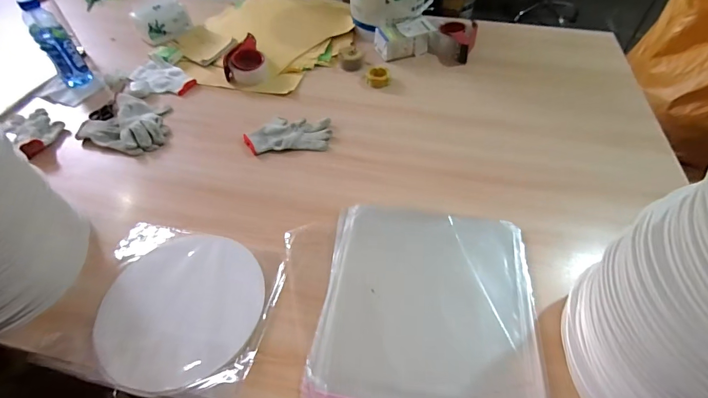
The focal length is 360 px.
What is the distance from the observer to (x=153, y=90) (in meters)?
0.918

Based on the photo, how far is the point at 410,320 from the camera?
54.2cm

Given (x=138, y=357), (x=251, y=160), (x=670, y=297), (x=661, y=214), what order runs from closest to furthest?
1. (x=670, y=297)
2. (x=661, y=214)
3. (x=138, y=357)
4. (x=251, y=160)

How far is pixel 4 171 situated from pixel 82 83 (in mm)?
581

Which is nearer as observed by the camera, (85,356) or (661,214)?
(661,214)

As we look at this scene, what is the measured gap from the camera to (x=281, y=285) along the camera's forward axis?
57.9cm

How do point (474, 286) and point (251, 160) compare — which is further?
point (251, 160)

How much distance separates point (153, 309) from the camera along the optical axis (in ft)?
1.791

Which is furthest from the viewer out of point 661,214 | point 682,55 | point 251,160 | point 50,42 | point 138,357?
point 682,55

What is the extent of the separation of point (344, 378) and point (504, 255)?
1.086ft

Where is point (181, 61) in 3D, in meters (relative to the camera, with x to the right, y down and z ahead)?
(-0.479, -0.380, 0.995)

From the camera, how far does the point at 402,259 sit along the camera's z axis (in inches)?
23.82

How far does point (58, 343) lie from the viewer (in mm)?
515

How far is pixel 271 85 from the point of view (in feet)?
3.051

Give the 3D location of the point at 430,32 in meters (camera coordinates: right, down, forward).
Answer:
(0.220, -0.481, 1.035)

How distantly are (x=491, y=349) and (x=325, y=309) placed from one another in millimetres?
249

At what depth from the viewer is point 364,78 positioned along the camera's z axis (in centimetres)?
94.9

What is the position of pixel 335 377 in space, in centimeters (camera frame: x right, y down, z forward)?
(-2.6, 24.3, 48.9)

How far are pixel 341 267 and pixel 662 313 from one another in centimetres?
40.7

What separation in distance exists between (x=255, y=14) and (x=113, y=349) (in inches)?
39.45

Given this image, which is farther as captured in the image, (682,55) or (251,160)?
(682,55)

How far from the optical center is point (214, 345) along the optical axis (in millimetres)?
509

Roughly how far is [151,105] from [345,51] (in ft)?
1.686
